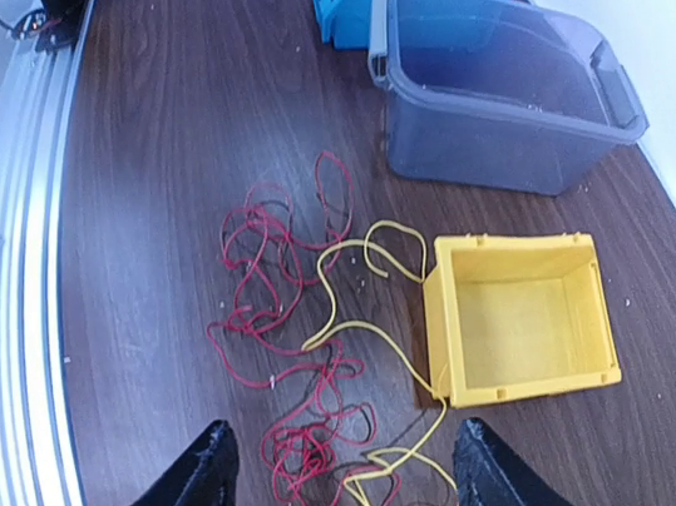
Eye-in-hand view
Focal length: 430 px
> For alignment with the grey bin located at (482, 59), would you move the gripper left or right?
Right.
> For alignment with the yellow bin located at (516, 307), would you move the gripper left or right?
Right.
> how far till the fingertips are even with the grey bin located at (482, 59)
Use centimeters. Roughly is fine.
Roughly 41 centimeters.
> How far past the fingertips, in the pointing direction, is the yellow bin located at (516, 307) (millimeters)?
Roughly 232 millimeters.
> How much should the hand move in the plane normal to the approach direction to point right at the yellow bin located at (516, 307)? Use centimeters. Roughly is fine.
16 centimeters to the right / 13 centimeters down.
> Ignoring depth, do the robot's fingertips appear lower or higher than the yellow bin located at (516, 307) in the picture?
Lower.
